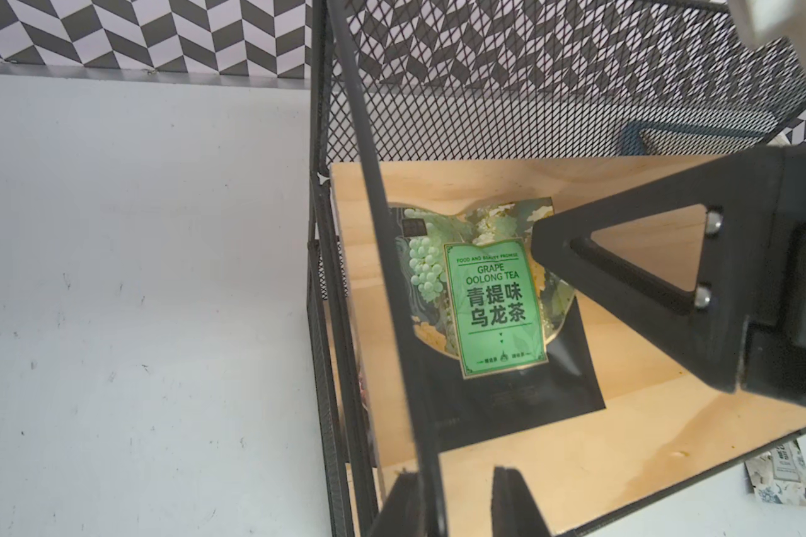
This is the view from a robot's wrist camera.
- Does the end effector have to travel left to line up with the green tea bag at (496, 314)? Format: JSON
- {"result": false}
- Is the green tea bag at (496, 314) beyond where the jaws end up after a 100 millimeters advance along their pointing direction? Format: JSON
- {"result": false}
